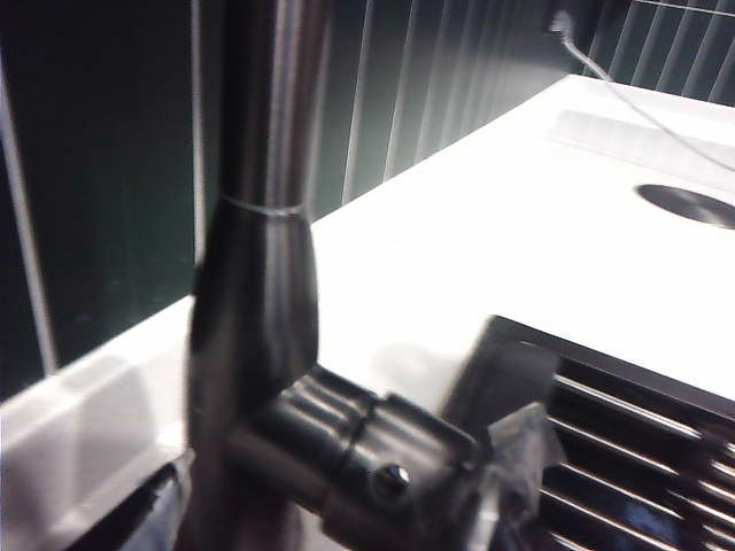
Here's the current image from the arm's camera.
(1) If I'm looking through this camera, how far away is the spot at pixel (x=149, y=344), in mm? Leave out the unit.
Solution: 219
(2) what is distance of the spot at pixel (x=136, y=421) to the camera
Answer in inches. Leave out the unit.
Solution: 8.6
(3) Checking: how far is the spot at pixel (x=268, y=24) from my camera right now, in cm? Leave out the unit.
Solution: 11.2
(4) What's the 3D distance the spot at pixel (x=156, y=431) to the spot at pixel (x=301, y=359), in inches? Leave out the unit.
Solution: 4.8
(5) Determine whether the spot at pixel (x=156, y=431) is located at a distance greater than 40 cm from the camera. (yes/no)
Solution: no
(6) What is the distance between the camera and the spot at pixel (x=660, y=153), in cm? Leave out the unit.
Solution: 103.8
